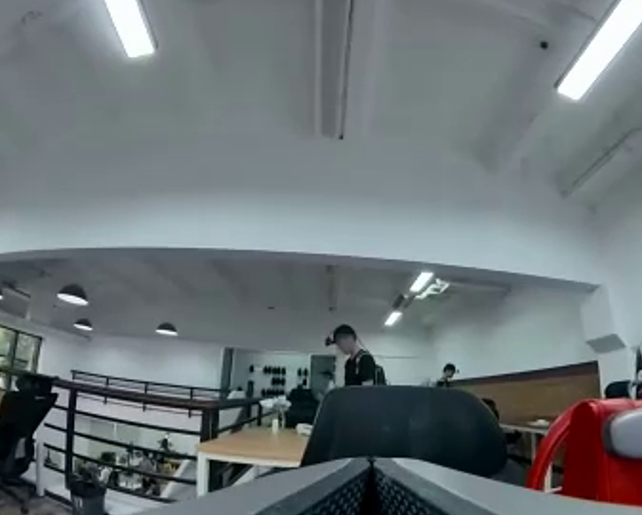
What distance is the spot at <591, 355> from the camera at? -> The spot at <591, 355> sits about 2115 mm away.
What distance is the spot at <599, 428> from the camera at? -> The spot at <599, 428> sits about 79 mm away.
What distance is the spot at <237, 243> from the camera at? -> The spot at <237, 243> sits about 2297 mm away.
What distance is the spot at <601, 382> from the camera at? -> The spot at <601, 382> sits about 1835 mm away.
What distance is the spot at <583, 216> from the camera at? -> The spot at <583, 216> sits about 2365 mm away.
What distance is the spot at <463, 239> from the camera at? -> The spot at <463, 239> sits about 2254 mm away.
